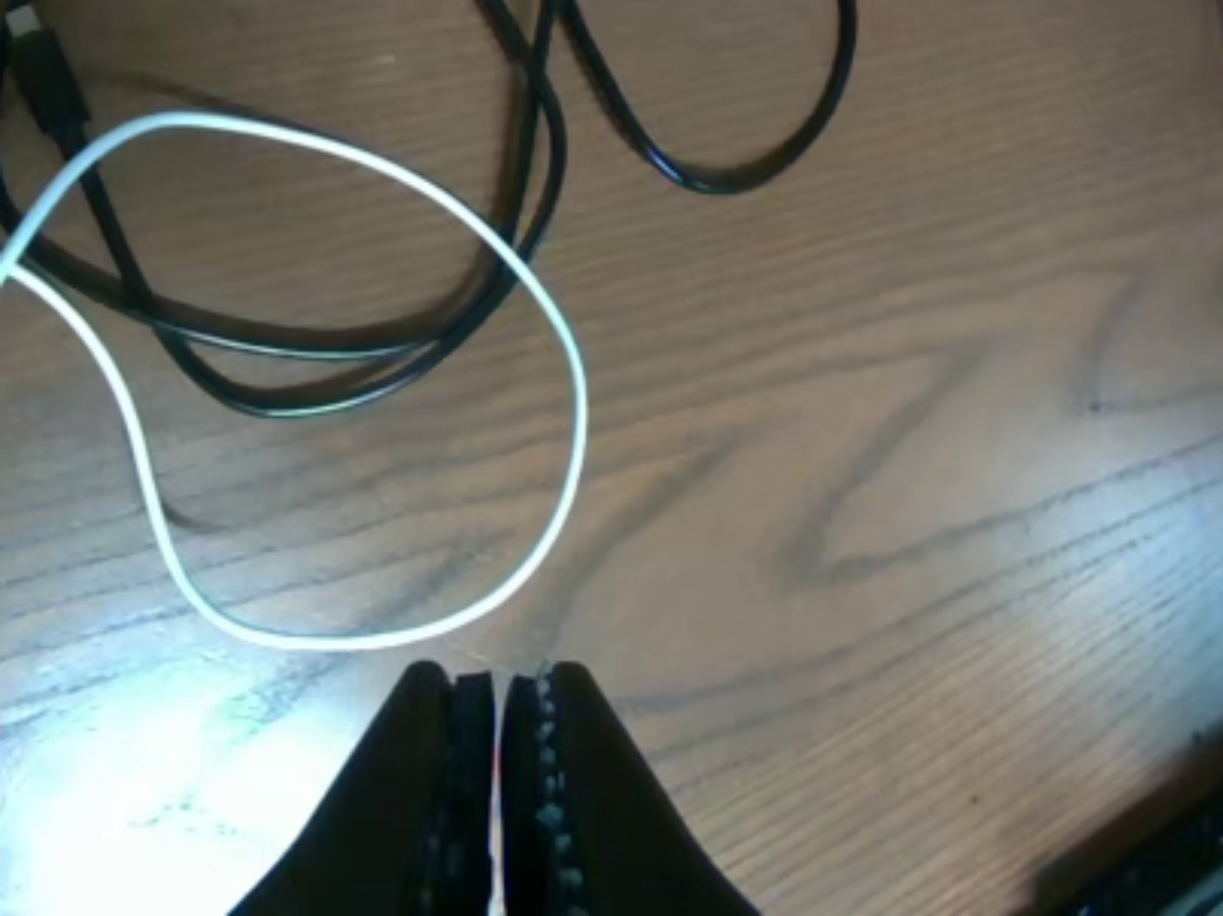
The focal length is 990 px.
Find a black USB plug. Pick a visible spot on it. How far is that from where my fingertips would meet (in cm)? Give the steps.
Where the fingertips would meet: at (489, 720), depth ≈ 9.5 cm
Black USB plug: at (37, 62), depth ≈ 21.3 cm
Ahead = object depth − fingertip depth = 21.3 − 9.5 = 11.8 cm
Right of the fingertips ≈ -9.9 cm
Down from the fingertips ≈ -10.1 cm
Straight-line distance = √(ahead² + right² + down²) = √(11.8² + (-9.9)² + (-10.1)²) = 18.4 cm
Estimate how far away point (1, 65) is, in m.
0.21
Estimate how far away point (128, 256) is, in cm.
22.5
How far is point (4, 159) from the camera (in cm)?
21.7
